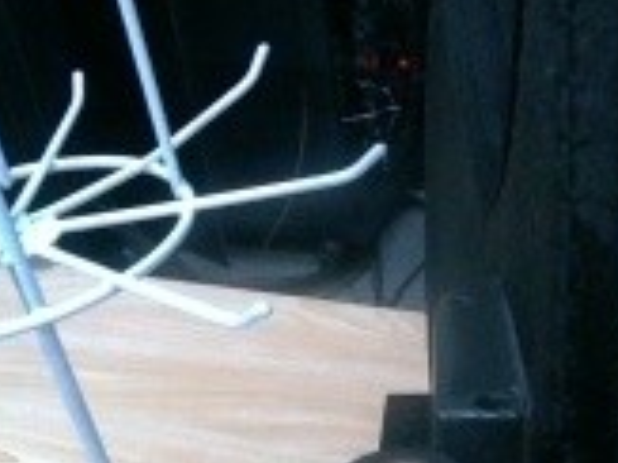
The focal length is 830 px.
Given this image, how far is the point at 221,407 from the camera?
0.491 metres

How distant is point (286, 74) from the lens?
168.1 cm

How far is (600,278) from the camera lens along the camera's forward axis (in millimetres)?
59

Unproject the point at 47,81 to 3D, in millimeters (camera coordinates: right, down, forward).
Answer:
(-443, -254, 1547)

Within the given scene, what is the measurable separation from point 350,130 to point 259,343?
132.6 cm

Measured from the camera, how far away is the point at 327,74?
66.13 inches

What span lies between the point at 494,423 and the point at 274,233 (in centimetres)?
179.3

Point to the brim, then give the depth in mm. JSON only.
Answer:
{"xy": [566, 146], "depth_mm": 57}

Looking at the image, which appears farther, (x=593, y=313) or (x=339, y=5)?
(x=339, y=5)

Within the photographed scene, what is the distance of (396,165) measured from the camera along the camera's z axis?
2.056m

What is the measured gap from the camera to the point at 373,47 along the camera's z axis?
6.736 ft

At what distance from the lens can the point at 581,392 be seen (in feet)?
0.201

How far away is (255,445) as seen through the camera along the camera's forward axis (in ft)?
1.494

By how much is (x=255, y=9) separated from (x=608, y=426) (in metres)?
1.642

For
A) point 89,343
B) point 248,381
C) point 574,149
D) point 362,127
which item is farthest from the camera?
point 362,127

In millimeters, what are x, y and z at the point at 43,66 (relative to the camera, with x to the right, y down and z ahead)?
(-446, -278, 1539)

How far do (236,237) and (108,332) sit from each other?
4.234 feet

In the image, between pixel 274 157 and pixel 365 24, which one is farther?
pixel 365 24
